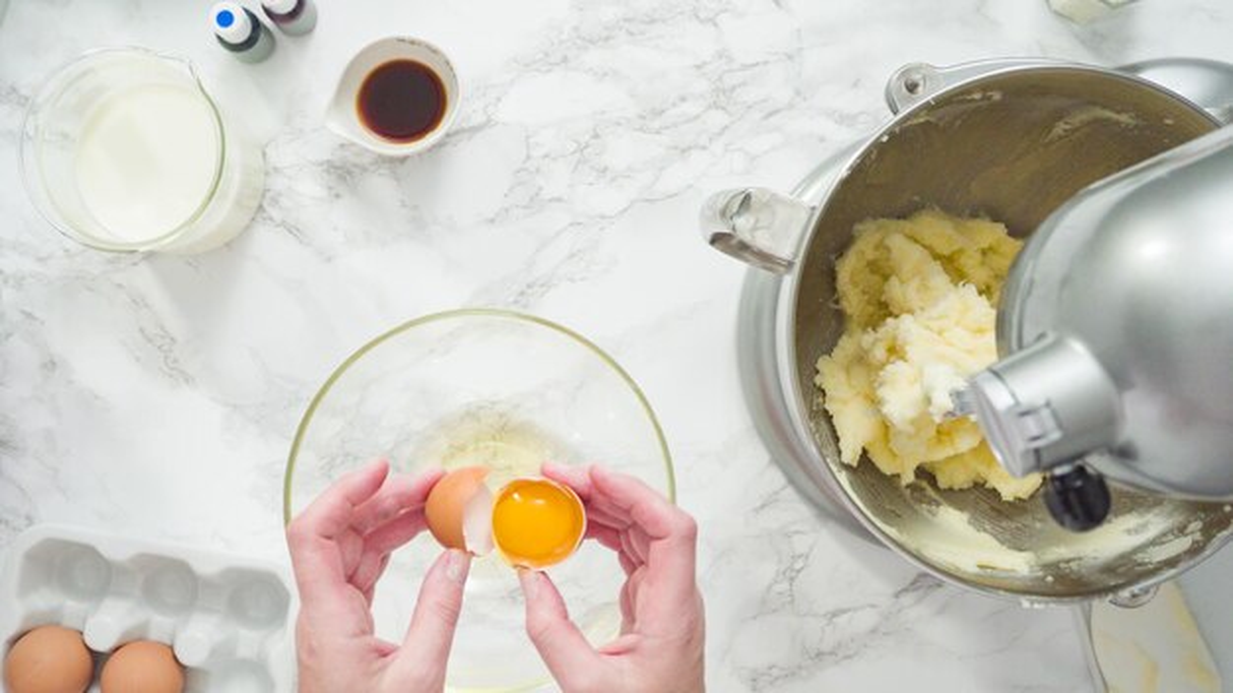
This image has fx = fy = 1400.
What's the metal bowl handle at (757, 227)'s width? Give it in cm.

3.2 centimetres

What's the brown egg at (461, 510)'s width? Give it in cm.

3.9 centimetres

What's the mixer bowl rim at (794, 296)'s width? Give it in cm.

20.8 centimetres

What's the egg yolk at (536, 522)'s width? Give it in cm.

4.2 centimetres

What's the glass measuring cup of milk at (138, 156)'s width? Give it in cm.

10.8 centimetres

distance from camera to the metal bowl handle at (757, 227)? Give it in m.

0.590 metres

